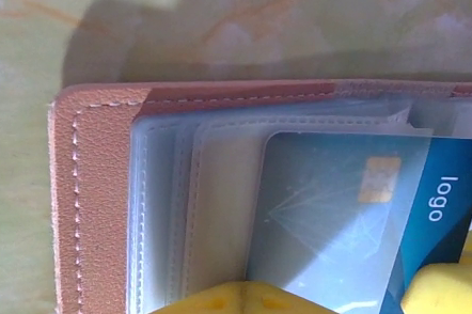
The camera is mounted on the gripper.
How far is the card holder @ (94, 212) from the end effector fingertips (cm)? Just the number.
3.8
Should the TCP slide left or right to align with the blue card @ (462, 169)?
right
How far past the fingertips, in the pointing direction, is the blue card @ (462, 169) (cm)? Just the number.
1.3
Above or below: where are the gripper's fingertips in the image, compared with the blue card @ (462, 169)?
below
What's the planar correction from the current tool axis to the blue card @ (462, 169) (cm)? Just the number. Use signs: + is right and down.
(5.0, -2.2)
